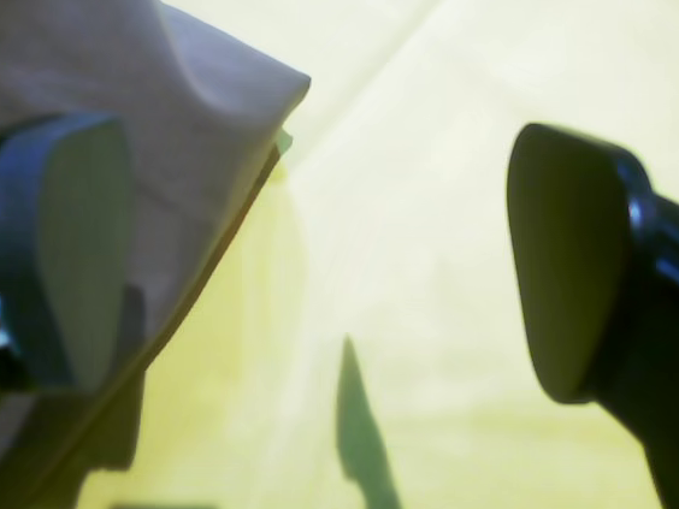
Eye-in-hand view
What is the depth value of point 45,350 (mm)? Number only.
81

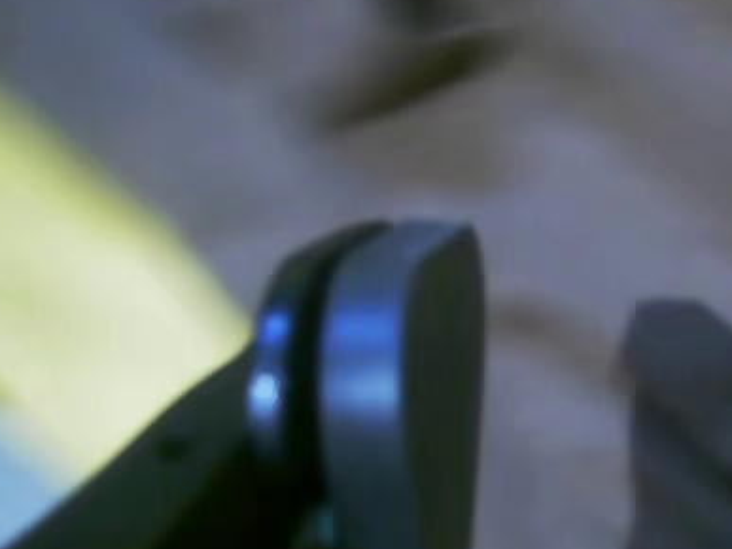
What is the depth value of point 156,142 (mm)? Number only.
231

